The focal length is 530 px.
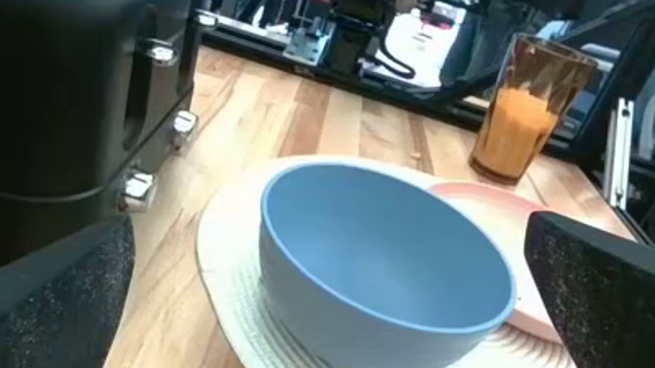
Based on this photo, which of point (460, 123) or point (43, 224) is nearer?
point (43, 224)

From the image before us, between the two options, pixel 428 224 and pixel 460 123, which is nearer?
pixel 428 224

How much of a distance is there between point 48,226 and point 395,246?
22.4 cm

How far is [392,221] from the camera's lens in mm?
379

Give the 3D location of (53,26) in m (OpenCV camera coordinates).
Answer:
(-0.117, -0.067, 0.213)

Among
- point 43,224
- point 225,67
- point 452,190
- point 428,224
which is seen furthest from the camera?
point 225,67

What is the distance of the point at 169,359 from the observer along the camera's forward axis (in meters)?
0.278

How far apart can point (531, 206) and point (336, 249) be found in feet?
0.830

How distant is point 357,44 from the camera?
730 millimetres

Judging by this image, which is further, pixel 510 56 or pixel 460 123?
pixel 460 123

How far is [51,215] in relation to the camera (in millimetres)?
258

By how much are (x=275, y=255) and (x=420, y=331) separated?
0.077 m

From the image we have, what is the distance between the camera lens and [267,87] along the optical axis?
666mm

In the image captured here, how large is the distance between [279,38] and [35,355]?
777 mm

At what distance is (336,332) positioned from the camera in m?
0.263

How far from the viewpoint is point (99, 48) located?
23.1cm

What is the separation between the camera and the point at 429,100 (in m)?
0.765

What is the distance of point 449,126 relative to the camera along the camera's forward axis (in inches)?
29.87

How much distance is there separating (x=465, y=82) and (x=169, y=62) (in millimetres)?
552

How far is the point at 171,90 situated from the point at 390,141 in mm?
332

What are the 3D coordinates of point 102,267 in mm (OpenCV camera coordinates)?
(-39, 14, 90)

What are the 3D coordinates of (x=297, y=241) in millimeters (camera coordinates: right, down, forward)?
(-21, 37, 350)

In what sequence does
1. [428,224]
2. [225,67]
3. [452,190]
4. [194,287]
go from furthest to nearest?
[225,67] → [452,190] → [428,224] → [194,287]
